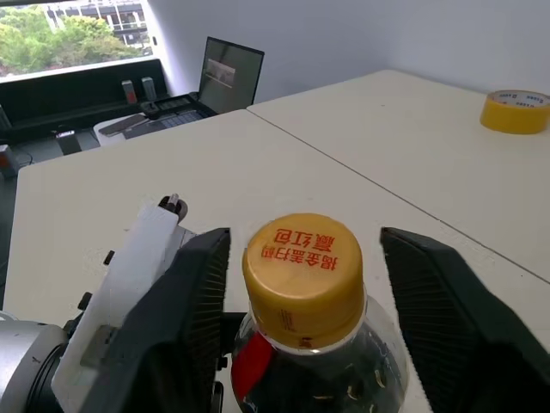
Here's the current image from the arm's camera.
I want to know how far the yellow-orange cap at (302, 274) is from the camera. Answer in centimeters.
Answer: around 8 centimeters
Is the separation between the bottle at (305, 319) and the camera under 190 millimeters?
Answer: yes
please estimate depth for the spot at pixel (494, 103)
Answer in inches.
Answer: around 20 inches
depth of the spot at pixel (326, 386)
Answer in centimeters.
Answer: around 9 centimeters
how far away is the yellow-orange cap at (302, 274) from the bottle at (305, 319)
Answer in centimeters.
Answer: around 1 centimeter
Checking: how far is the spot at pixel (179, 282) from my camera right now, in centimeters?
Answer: around 7 centimeters
